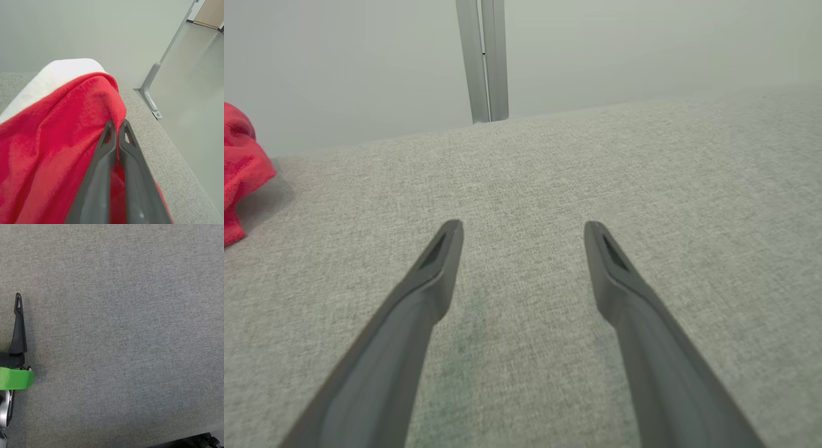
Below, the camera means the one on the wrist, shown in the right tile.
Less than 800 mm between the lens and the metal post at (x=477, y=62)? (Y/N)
Y
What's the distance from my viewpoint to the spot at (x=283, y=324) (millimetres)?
The depth is 116 mm.
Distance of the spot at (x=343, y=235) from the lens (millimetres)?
Maybe 153 mm.
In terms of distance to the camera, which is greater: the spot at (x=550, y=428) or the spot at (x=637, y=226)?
I think the spot at (x=637, y=226).
